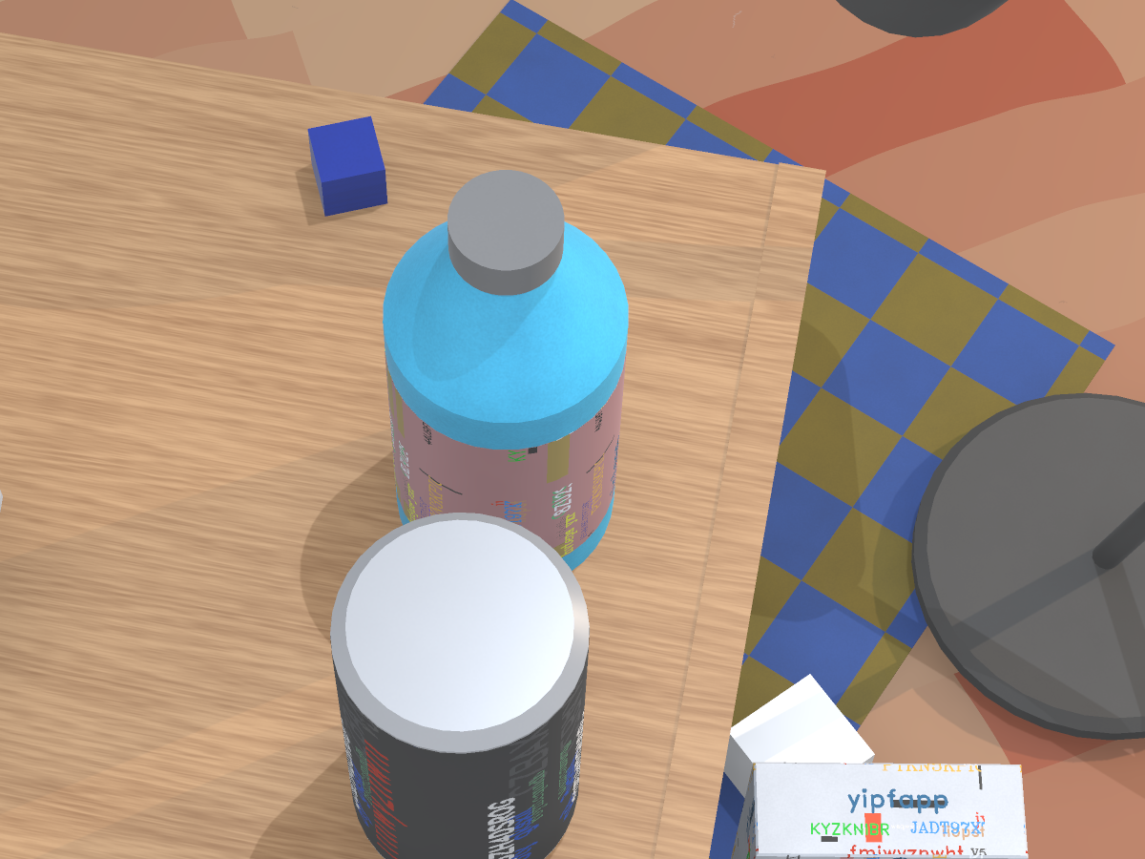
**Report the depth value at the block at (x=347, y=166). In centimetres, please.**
88.8

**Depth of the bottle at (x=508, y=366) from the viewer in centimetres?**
73.6

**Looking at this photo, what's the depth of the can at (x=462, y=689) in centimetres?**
70.1

